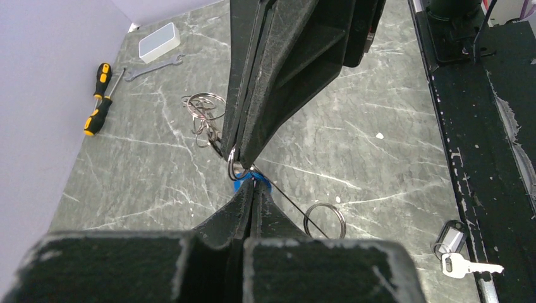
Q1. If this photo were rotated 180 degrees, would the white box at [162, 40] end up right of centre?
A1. yes

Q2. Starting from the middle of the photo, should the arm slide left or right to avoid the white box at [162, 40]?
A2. right

